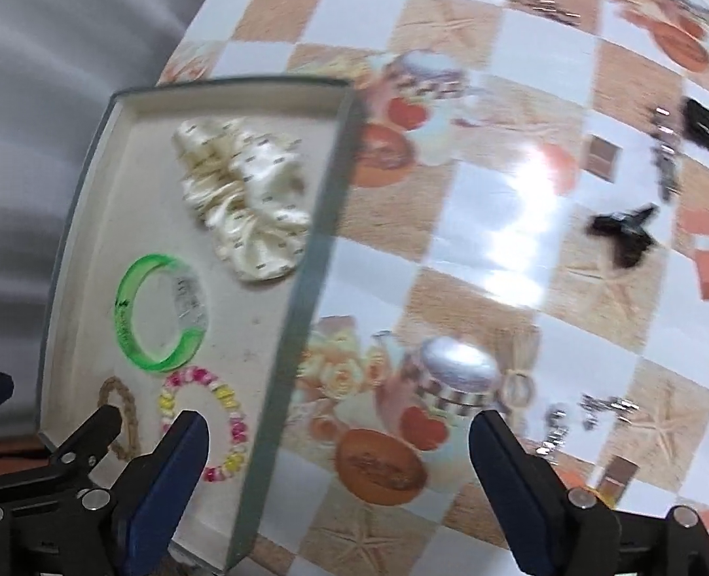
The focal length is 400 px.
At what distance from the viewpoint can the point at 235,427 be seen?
0.22m

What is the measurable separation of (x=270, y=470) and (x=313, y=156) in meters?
0.19

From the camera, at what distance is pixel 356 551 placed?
19.8 cm

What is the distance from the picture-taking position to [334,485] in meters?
0.21

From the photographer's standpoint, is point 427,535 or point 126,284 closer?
point 427,535

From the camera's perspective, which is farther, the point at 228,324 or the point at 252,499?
the point at 228,324

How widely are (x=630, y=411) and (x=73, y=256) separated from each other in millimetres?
392

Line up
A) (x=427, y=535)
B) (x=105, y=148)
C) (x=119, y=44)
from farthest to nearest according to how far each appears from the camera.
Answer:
(x=119, y=44), (x=105, y=148), (x=427, y=535)

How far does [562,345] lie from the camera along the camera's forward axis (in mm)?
186

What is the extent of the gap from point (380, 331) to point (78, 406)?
0.26 meters

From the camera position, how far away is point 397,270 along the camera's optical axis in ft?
0.70

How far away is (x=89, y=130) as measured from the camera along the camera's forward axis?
0.47m

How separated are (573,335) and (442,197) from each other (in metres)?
0.10

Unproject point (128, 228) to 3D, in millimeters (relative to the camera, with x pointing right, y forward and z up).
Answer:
(-170, 269, 48)

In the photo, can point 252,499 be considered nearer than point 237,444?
Yes

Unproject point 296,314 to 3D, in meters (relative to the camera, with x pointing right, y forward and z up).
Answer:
(-0.029, 0.199, -0.013)

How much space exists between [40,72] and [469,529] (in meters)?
0.63

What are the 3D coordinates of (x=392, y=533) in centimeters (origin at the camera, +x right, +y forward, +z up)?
(2.3, 19.5, -13.7)

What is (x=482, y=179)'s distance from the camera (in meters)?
0.21

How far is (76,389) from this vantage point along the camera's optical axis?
27.3cm

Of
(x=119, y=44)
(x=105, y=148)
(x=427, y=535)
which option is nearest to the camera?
(x=427, y=535)

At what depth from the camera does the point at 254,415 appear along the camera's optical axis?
221 millimetres

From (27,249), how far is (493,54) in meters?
0.59
